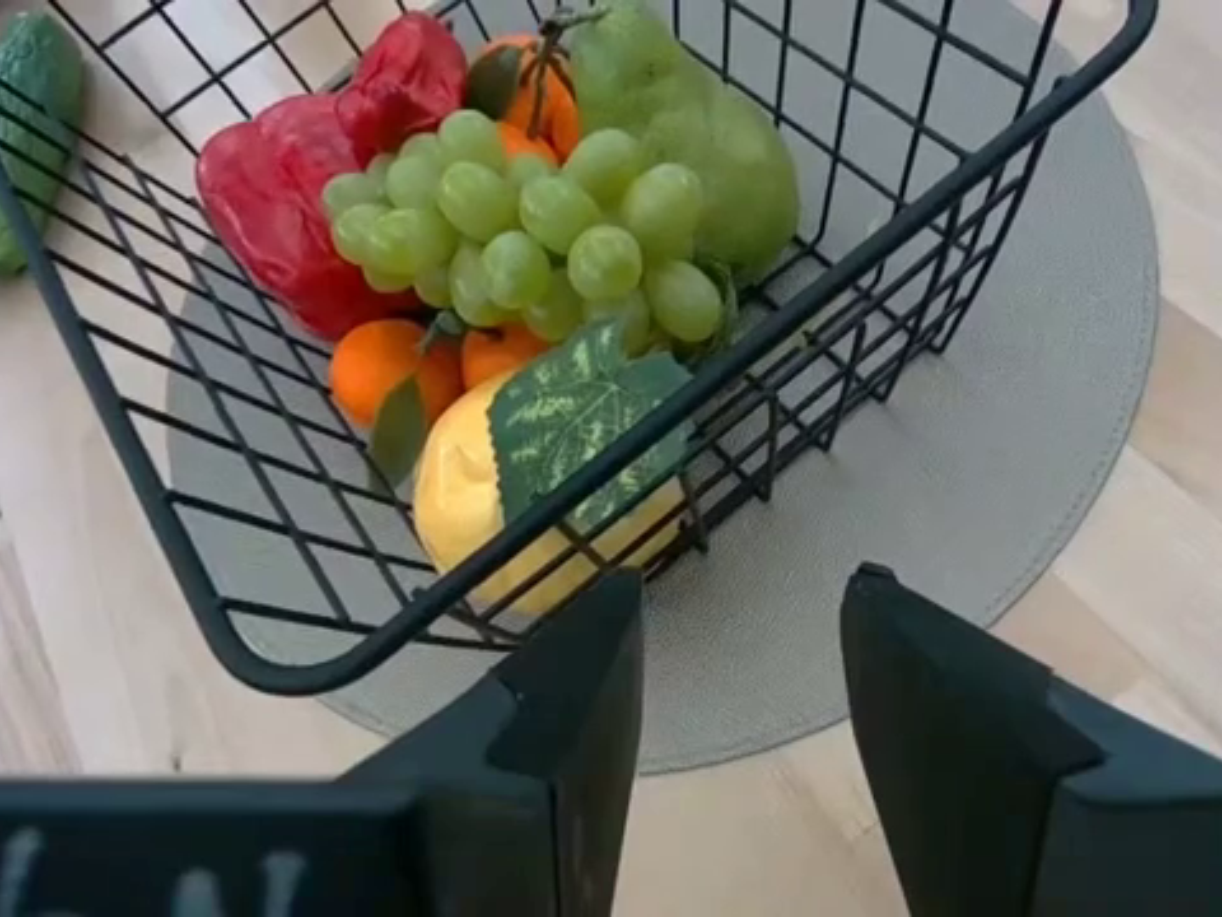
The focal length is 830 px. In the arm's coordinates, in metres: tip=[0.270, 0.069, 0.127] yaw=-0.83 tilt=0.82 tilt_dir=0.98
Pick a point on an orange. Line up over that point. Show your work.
Orange: pixel (378, 357)
Going straight down, the gripper lands at: (836, 719)
Gap right in the picture ≈ -0.131 m
Gap up in the picture ≈ 0.107 m
Picture right, in the arm's axes = (cos(yaw), sin(yaw)) = (cos(-0.83), sin(-0.83)) = (0.675, -0.738)
Picture up, in the arm's axes = (-sin(yaw), cos(yaw)) = (0.738, 0.675)
Move = gap right × picture right + gap up × picture up = -0.131 × (0.675, -0.738) + 0.107 × (0.738, 0.675) = (-0.009, 0.169) m
New position = tip + move = (0.270, 0.069) + (-0.009, 0.169) = (0.261, 0.238) m
Length of the move = √((-0.009)² + 0.169²) = 0.169 m
Lined up to begin with (within 0.02 m)? 0.169 ≥ 0.02, so no
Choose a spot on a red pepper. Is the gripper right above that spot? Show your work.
Red pepper: pixel (268, 161)
Going straight down, the gripper lands at: (836, 719)
Gap right in the picture ≈ -0.167 m
Gap up in the picture ≈ 0.173 m
Picture right, in the arm's axes = (cos(yaw), sin(yaw)) = (cos(-0.83), sin(-0.83)) = (0.675, -0.738)
Picture up, in the arm's axes = (-sin(yaw), cos(yaw)) = (0.738, 0.675)
Move = gap right × picture right + gap up × picture up = -0.167 × (0.675, -0.738) + 0.173 × (0.738, 0.675) = (0.015, 0.240) m
New position = tip + move = (0.270, 0.069) + (0.015, 0.240) = (0.285, 0.309) m
Length of the move = √(0.015² + 0.240²) = 0.240 m
Lined up (within 0.02 m)? 0.240 ≥ 0.02, so no
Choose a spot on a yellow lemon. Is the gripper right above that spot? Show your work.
Yellow lemon: pixel (456, 485)
Going straight down, the gripper lands at: (836, 719)
Gap right in the picture ≈ -0.083 m
Gap up in the picture ≈ 0.049 m
Picture right, in the arm's axes = (cos(yaw), sin(yaw)) = (cos(-0.83), sin(-0.83)) = (0.675, -0.738)
Picture up, in the arm's axes = (-sin(yaw), cos(yaw)) = (0.738, 0.675)
Move = gap right × picture right + gap up × picture up = -0.083 × (0.675, -0.738) + 0.049 × (0.738, 0.675) = (-0.020, 0.094) m
New position = tip + move = (0.270, 0.069) + (-0.020, 0.094) = (0.250, 0.163) m
Length of the move = √((-0.020)² + 0.094²) = 0.096 m
Lined up (within 0.02 m)? 0.096 ≥ 0.02, so no
